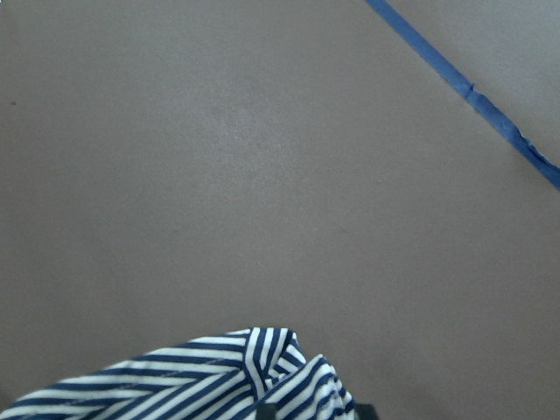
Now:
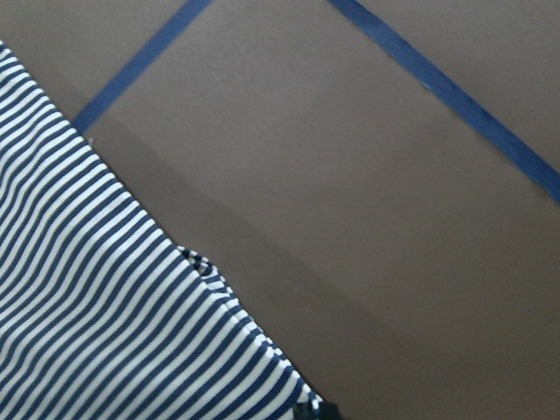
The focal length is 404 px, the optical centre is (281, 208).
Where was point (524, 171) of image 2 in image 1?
out of view
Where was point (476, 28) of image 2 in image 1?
out of view
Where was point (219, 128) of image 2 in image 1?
out of view
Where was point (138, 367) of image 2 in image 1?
out of view
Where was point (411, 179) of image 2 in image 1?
out of view
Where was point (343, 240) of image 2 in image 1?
out of view
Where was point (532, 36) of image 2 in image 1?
out of view
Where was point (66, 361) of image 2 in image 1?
out of view
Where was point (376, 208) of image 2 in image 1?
out of view
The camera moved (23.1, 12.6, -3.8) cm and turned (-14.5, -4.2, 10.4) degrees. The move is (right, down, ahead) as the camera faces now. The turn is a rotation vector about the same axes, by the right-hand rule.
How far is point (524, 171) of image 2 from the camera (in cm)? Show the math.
Match in image 1: out of view, so can't triangulate
Estimated depth ≈ 17.7 cm
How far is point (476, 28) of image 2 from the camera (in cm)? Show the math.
Match in image 1: out of view, so can't triangulate
Estimated depth ≈ 18.6 cm
